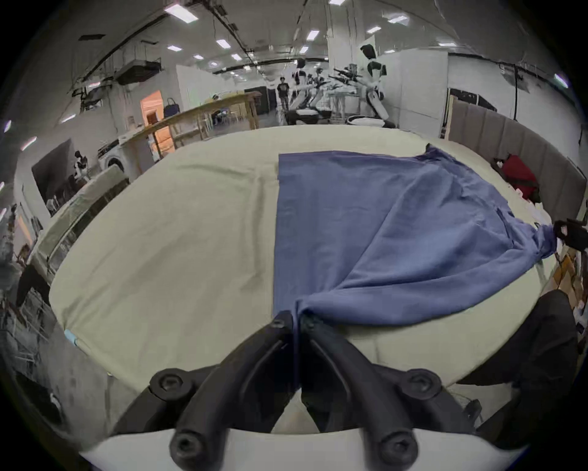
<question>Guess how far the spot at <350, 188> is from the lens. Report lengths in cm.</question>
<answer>Close to 28.4 cm.</answer>
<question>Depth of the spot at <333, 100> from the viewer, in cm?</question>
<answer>Roughly 346.1 cm.</answer>
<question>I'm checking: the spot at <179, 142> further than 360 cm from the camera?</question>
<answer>no</answer>
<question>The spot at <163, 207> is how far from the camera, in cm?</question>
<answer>Roughly 31.7 cm.</answer>
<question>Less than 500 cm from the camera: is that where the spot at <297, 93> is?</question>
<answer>yes</answer>
